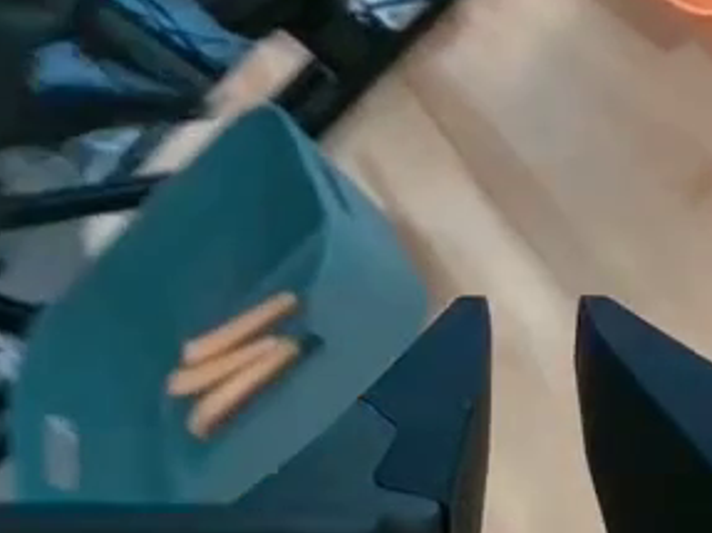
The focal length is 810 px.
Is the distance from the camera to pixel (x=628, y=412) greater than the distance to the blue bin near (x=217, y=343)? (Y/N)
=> N
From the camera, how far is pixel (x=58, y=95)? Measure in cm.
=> I'd say 35.0cm.
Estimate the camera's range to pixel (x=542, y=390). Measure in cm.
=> I'd estimate 45.0cm.
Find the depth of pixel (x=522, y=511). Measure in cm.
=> About 43.0cm from the camera.
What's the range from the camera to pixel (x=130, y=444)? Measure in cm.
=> Its depth is about 62.9cm.
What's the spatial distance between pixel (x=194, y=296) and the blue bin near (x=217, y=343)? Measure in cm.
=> ~4.0cm
